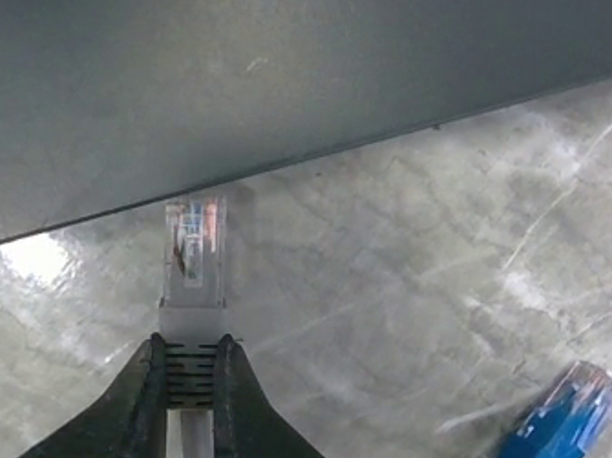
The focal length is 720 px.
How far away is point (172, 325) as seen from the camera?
14.1 cm

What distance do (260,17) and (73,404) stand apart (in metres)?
0.092

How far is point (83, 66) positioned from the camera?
0.402ft

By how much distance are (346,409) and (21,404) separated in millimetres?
73

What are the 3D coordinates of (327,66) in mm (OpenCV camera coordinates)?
(3, -28, 127)

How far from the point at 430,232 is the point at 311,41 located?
0.052m

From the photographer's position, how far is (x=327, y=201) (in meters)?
0.155

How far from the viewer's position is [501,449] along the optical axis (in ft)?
0.541

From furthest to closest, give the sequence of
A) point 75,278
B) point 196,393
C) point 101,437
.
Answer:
point 75,278 > point 196,393 > point 101,437

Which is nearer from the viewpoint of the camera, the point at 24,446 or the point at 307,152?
the point at 307,152

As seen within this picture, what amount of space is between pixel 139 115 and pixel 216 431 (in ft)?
0.194

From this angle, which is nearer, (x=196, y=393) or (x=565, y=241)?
(x=196, y=393)

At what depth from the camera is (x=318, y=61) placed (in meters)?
0.127

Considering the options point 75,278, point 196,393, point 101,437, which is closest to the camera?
point 101,437

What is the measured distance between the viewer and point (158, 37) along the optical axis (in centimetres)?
12.3

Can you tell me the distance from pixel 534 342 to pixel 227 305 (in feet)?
0.222

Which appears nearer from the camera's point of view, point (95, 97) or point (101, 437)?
point (101, 437)

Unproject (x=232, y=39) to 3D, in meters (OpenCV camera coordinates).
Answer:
(-0.013, -0.033, 0.125)

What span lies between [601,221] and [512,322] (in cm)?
2.8

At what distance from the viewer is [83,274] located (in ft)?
0.497

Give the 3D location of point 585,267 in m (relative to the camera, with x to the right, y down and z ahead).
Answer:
(0.059, 0.008, 0.162)

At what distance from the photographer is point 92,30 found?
0.400 ft

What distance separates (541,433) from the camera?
16.1cm
